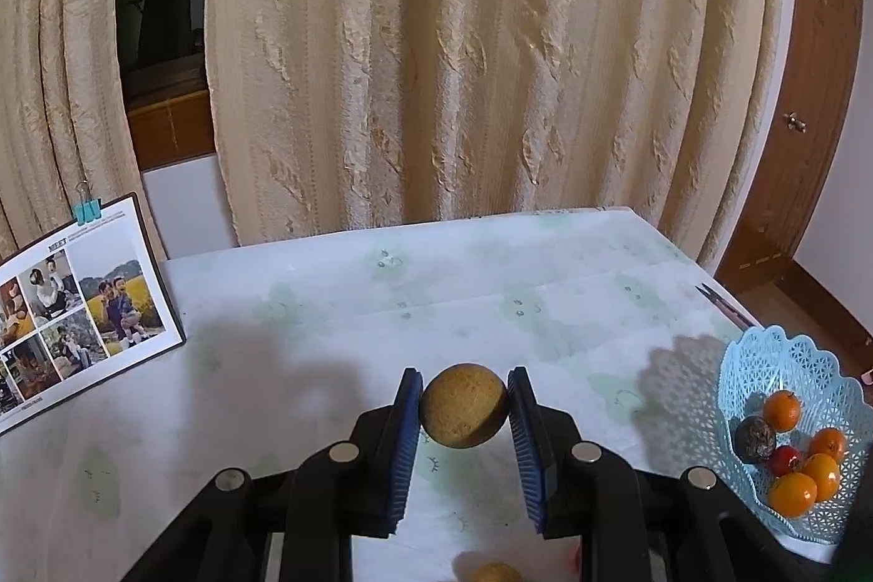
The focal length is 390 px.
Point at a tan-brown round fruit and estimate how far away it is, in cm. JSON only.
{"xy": [463, 405], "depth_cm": 10.5}
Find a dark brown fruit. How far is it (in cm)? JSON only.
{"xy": [755, 442], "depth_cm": 21.4}
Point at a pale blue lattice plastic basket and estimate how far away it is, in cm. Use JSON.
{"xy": [762, 363], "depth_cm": 27.4}
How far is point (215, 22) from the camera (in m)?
0.335
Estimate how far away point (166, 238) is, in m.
0.577
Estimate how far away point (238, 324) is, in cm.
30.9
